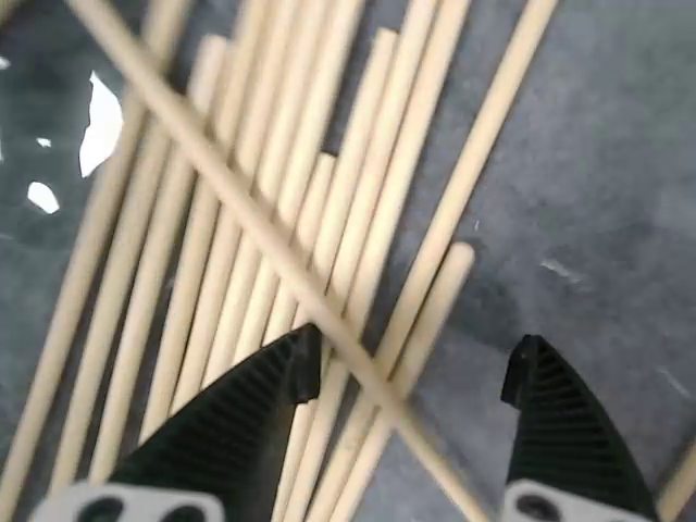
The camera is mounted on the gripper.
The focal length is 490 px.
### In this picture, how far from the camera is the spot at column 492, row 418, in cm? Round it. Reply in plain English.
Looking through the camera, the spot at column 492, row 418 is about 14 centimetres away.

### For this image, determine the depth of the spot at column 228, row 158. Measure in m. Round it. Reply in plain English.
The range from the camera to the spot at column 228, row 158 is 0.11 metres.

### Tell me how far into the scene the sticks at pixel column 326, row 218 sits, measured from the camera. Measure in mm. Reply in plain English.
The sticks at pixel column 326, row 218 appears at a camera distance of 116 millimetres.

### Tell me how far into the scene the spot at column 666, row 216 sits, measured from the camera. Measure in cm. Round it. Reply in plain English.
The estimated depth of the spot at column 666, row 216 from the camera is 12 centimetres.

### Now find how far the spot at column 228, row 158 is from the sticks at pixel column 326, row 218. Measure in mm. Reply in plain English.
Between the sticks at pixel column 326, row 218 and the spot at column 228, row 158, the distance is 26 millimetres.

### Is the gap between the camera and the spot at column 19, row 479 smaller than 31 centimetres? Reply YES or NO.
YES

